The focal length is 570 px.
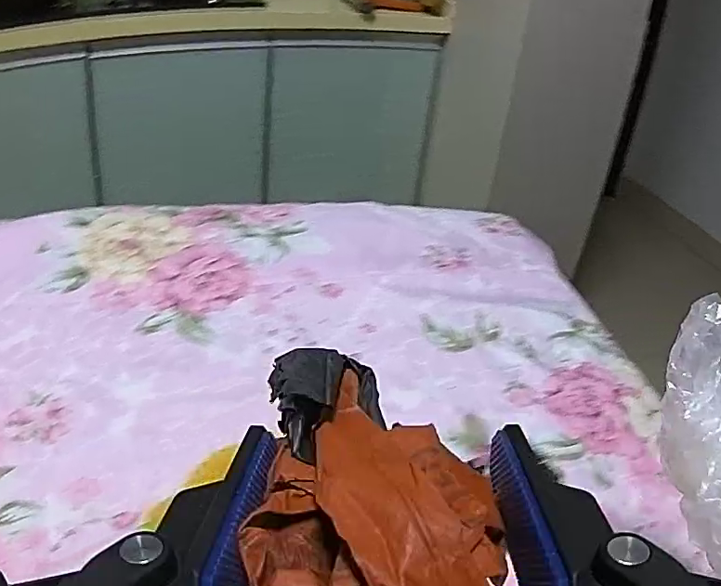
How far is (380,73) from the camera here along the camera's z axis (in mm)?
1158

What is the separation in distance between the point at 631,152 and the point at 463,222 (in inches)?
86.85

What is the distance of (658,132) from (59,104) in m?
2.267

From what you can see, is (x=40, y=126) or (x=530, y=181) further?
(x=530, y=181)

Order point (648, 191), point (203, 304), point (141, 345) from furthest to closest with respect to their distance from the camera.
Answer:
point (648, 191)
point (203, 304)
point (141, 345)

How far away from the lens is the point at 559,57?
96.9cm

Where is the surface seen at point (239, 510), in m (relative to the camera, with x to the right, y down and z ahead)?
(-0.020, 0.036, 0.090)

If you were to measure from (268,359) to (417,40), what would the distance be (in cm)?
98.1

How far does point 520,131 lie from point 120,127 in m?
0.780

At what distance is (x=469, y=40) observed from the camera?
107.8 cm

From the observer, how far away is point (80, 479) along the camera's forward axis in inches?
10.72

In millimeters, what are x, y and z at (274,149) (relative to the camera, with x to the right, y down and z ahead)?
(-182, -304, 1179)

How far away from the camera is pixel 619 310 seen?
166.1cm

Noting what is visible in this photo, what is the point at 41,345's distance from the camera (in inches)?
13.62

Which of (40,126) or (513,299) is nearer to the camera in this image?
(513,299)

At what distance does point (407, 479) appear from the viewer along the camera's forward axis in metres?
0.100

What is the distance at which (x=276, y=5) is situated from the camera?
108.2 centimetres
